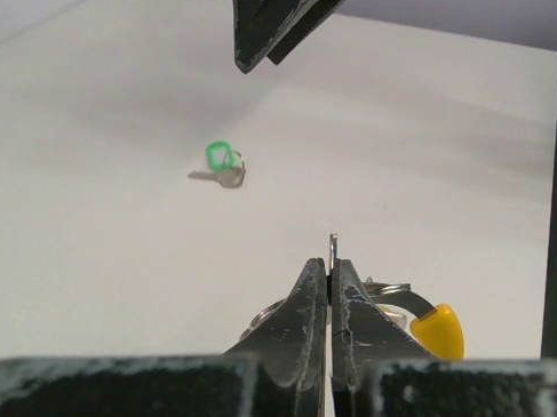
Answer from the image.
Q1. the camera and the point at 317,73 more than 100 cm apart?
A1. No

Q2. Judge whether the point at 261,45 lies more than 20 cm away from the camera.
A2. Yes

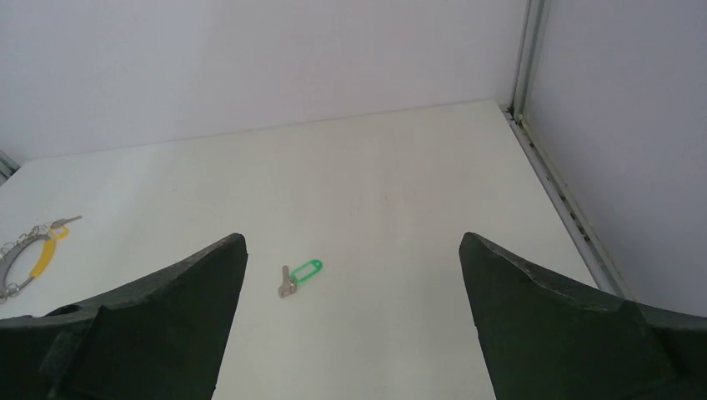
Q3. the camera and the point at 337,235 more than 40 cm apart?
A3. Yes

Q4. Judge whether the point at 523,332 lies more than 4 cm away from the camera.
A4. Yes

